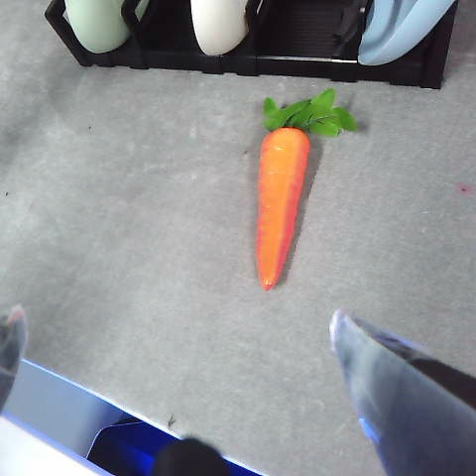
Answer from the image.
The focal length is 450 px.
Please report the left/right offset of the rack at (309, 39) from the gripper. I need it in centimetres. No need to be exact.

13 cm to the right.

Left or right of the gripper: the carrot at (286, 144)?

Right.

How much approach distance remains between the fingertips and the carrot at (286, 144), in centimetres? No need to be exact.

26 cm.

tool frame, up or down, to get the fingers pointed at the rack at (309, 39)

Up.

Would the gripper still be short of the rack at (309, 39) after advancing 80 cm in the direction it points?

No.

